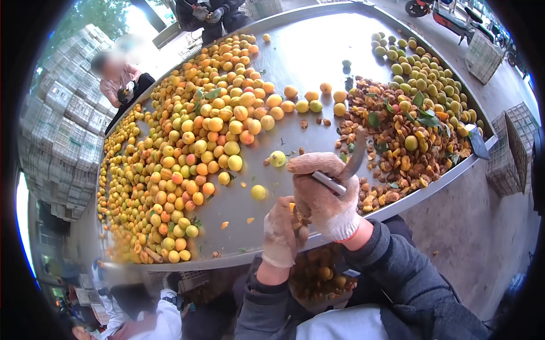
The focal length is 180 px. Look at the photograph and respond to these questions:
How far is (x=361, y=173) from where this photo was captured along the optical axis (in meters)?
0.41

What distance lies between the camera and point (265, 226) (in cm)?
28.1

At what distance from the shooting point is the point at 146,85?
92.3cm

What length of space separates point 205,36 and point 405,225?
1.46 meters

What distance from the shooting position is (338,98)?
0.47 metres

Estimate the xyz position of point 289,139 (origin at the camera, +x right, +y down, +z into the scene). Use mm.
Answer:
(24, -92, 487)

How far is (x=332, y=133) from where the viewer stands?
0.46 metres

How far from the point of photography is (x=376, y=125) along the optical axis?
0.42 m

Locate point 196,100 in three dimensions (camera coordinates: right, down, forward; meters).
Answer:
(-0.315, -0.268, 0.566)

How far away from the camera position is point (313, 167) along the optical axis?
0.17m

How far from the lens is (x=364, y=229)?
0.21m

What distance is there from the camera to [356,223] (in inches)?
8.30

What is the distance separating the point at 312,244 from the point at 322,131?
11.93 inches

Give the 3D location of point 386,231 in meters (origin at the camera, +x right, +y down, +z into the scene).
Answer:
(0.161, 0.091, 0.220)
